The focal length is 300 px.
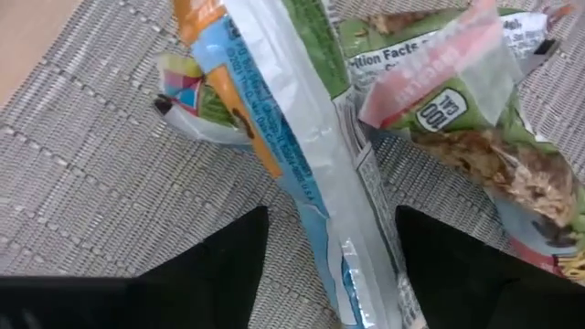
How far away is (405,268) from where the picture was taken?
0.310 feet

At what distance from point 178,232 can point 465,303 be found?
3.49 inches

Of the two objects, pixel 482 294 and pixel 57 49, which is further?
pixel 57 49

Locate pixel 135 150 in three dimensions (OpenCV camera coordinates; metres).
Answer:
(-0.055, -0.006, 0.101)

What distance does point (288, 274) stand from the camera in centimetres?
11.2

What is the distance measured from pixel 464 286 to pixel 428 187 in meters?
0.059

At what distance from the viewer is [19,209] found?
96mm

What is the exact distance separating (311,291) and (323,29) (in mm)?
91

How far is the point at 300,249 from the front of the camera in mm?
112

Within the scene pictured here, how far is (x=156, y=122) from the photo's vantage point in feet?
0.333

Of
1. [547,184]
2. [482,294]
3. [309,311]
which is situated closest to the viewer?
[482,294]

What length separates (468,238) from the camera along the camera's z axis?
0.077 metres

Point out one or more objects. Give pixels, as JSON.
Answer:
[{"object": "multicoloured bar", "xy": [475, 137]}]

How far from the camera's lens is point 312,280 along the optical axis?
11.3 centimetres

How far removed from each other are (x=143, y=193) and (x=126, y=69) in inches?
1.66

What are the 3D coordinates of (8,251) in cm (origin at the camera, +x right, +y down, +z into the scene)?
(-9.3, 2.7, 9.6)

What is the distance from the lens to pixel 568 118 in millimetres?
130

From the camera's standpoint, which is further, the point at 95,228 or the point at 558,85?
the point at 558,85
